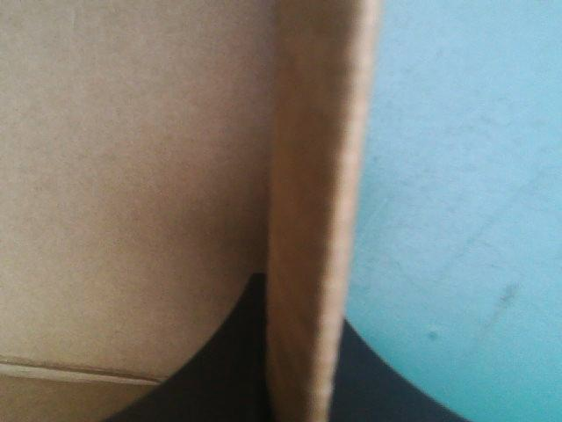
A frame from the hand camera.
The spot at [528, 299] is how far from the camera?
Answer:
The photo places the spot at [528, 299] at a depth of 19.6 cm.
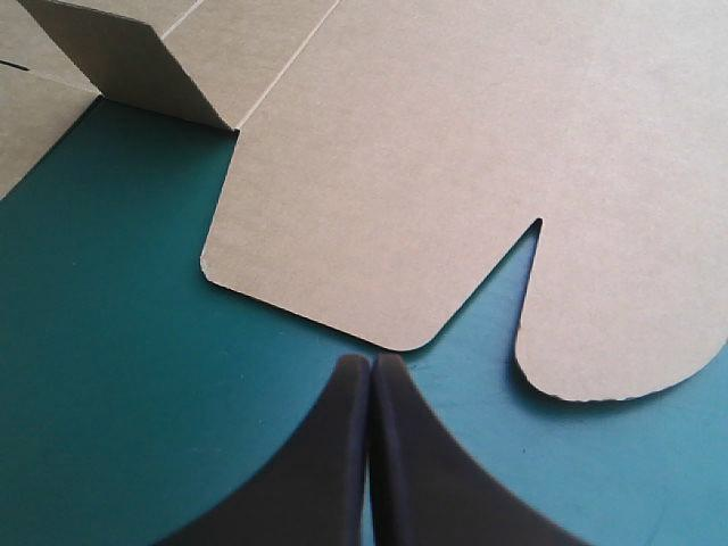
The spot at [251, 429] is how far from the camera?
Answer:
The photo places the spot at [251, 429] at a depth of 24.0 cm.
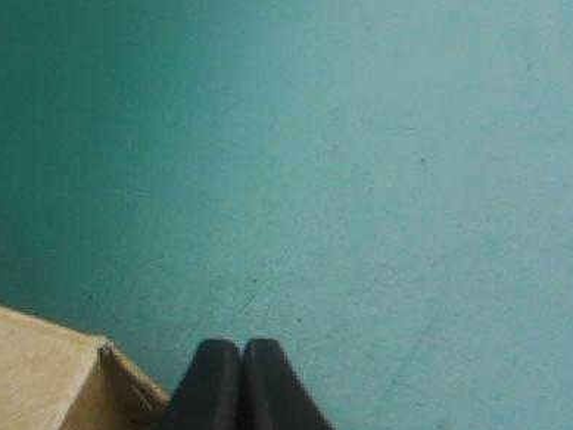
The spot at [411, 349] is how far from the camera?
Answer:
The photo places the spot at [411, 349] at a depth of 38.6 cm.
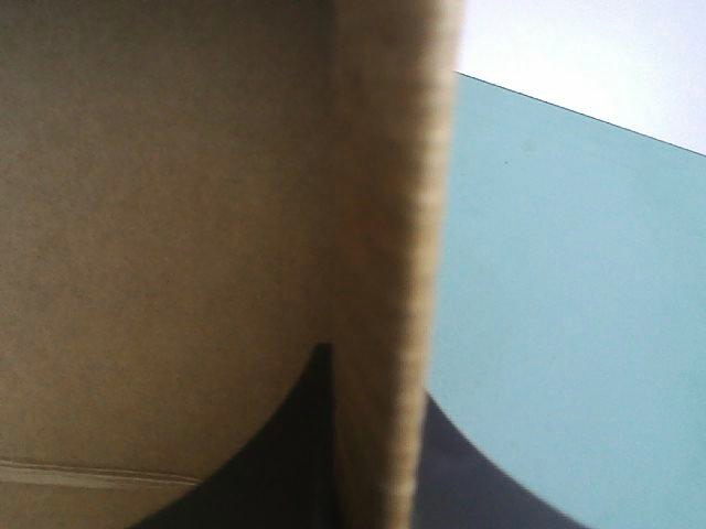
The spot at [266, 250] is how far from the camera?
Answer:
The photo places the spot at [266, 250] at a depth of 15.3 cm.
